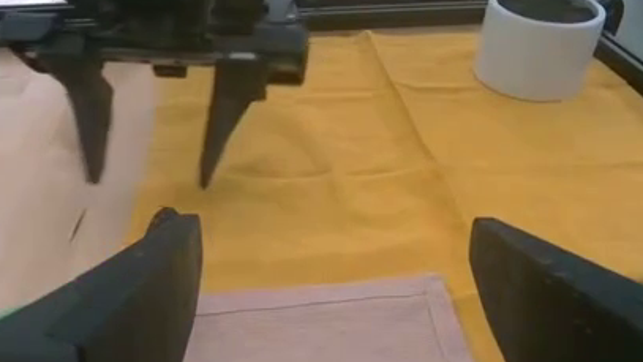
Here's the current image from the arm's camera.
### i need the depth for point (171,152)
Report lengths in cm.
Close to 39.5cm.

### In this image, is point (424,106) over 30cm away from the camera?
Yes.

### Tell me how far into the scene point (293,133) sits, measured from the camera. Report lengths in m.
Somewhere near 0.419m.

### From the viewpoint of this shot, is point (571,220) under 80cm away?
Yes.

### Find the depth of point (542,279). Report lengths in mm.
Roughly 83mm from the viewpoint.

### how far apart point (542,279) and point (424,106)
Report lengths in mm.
Somewhere around 386mm.

